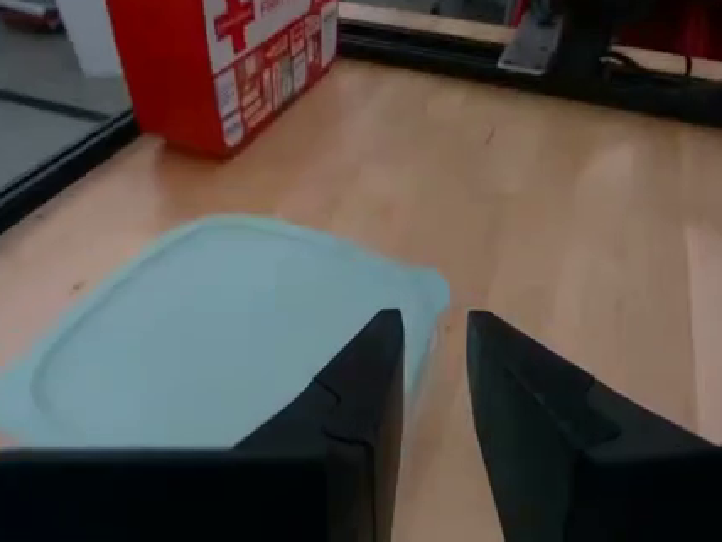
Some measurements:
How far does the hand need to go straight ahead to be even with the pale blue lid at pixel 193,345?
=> 0.112 m
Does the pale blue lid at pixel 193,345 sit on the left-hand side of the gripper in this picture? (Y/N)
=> Y
